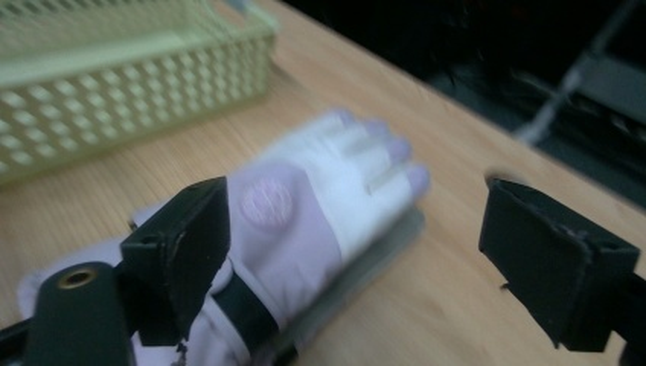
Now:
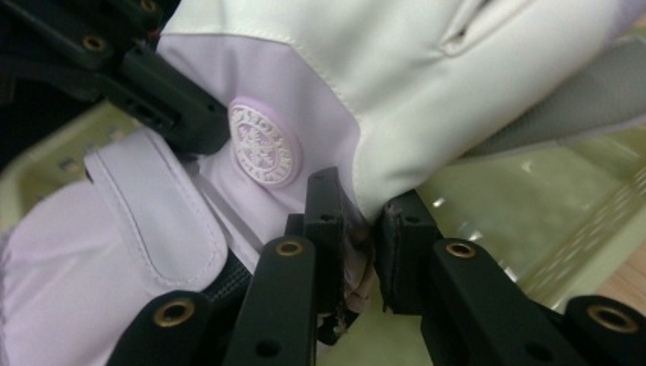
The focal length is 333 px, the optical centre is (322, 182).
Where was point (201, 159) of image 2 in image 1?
out of view
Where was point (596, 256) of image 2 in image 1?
[152, 54]
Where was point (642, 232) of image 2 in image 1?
[171, 50]
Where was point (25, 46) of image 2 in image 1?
out of view
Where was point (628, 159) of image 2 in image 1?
[260, 95]
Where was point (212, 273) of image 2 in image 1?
out of view
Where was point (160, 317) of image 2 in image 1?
on the gripper
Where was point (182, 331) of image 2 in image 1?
on the gripper
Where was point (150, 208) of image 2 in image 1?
out of view
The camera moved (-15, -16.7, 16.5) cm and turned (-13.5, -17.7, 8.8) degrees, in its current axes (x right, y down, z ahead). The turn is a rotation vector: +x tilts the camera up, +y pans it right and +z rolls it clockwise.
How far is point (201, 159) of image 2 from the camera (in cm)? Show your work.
Same point in image 1: out of view, so can't triangulate
Depth ≈ 11.0 cm
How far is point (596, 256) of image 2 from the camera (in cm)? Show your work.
Same point in image 1: (152, 54)
Lens distortion: small
Without the rotation = (152, 54) rotated by (13.5, 17.7, -8.8) degrees = (233, -4)
Parallax in x = 233 − 596 = -363 px
Pixels from centre = 233 − 322 = -89 px
Depth = (focal length × move right − pixels from centre × move ahead) ÷ parallax = (333 × (-15) − (-89) × 16.5) ÷ (-363) = (-4995 − (-1468.5)) ÷ (-363) = -3526.5 ÷ (-363) = 9.7 cm
